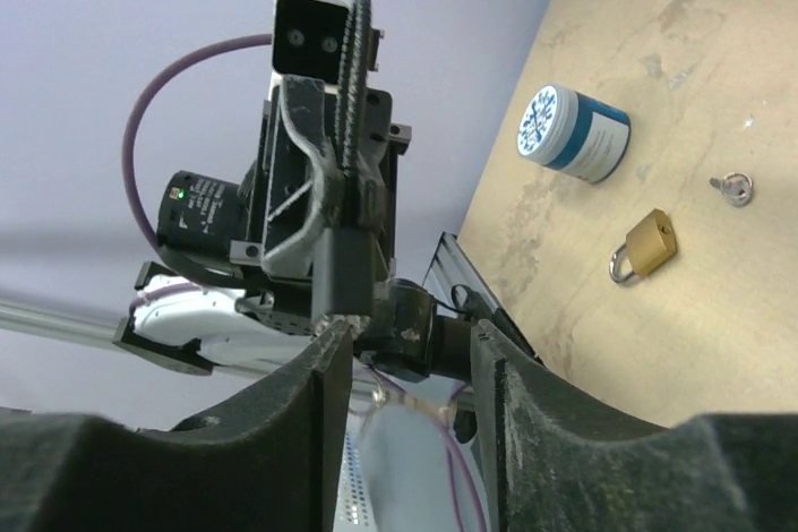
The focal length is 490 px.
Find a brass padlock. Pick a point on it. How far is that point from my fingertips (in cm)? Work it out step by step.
Where the fingertips would meet: pixel (411, 329), depth ≈ 15.0 cm
Brass padlock: pixel (649, 248), depth ≈ 32.8 cm
Ahead = object depth - fingertip depth = 32.8 - 15.0 = 17.8 cm
Right of the fingertips ≈ 15.7 cm
Down from the fingertips ≈ -3.6 cm
Distance = sqrt(ahead^2 + right^2 + down^2) = sqrt(17.8^2 + 15.7^2 + (-3.6)^2) = 24.0 cm
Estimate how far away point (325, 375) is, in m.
0.100
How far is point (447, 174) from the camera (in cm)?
72.5
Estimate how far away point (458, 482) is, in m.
0.520
